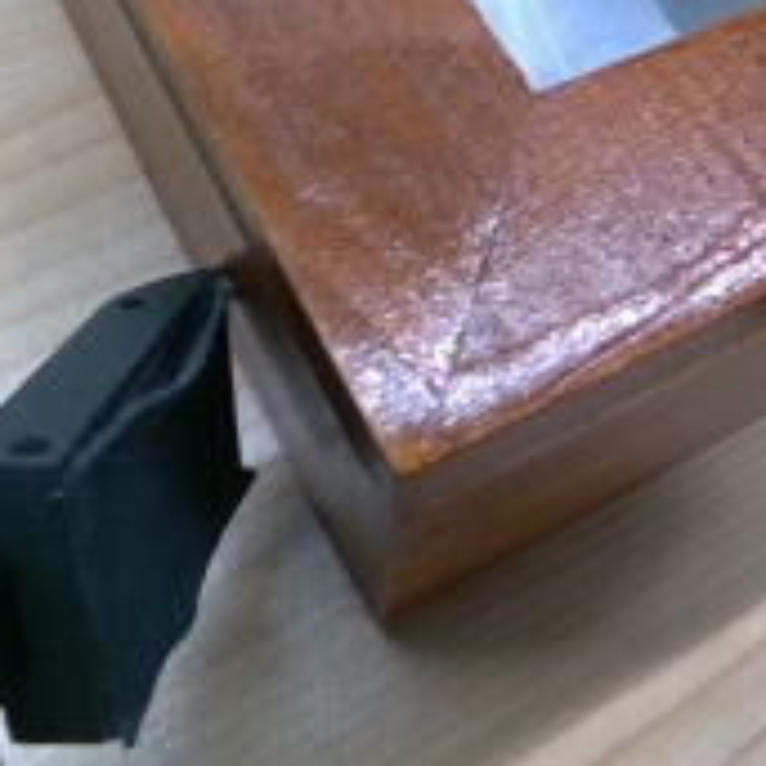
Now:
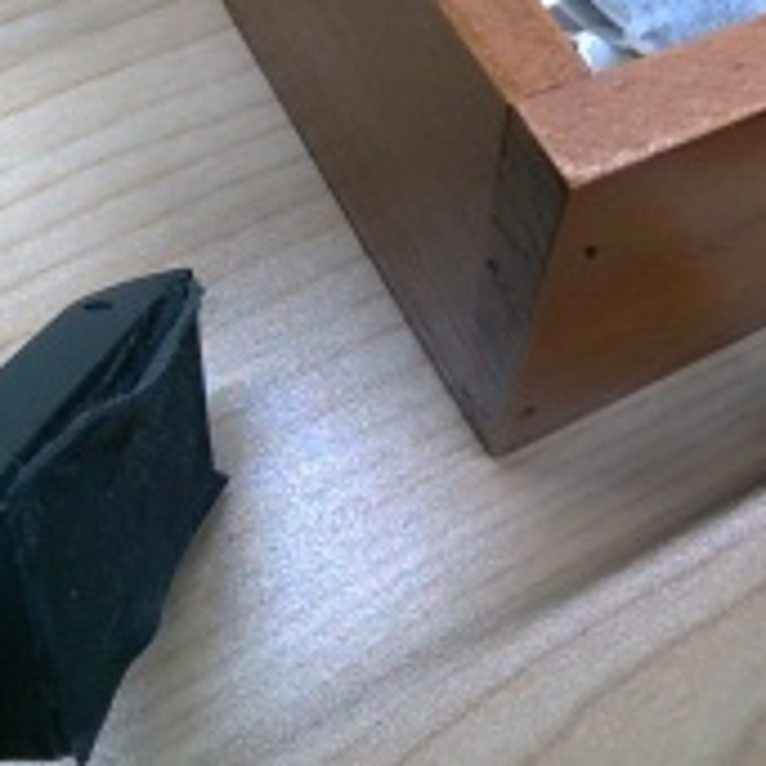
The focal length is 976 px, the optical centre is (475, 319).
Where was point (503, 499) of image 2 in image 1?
[386, 665]
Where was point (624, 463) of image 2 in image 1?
[501, 626]
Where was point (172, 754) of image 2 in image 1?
out of view
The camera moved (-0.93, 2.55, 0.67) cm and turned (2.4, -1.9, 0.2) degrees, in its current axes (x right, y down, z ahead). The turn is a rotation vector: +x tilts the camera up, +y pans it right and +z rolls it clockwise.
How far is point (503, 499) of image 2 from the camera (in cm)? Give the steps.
Same point in image 1: (386, 665)
Lens distortion: small
Without the rotation = (386, 665) rotated by (-2.4, 1.9, -0.2) degrees = (419, 711)
Disparity in y = 711 - 499 = 212 px
Pixels from centre = 711 - 319 = 392 px
Depth = (focal length · move down - pixels from centre · move ahead) / disparity = (976 · 2.55 - 392 · 0.67) / 212 = (2488.8 - 262.64) / 212 = 2226.16 / 212 = 10.5 cm
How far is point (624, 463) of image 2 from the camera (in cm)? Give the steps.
Same point in image 1: (501, 626)
Lens distortion: small
Without the rotation = (501, 626) rotated by (-2.4, 1.9, -0.2) degrees = (535, 672)
Disparity in y = 672 - 463 = 209 px
Pixels from centre = 672 - 319 = 353 px
Depth = (focal length · move down - pixels from centre · move ahead) / disparity = (976 · 2.55 - 353 · 0.67) / 209 = (2488.8 - 236.51) / 209 = 2252.29 / 209 = 10.8 cm
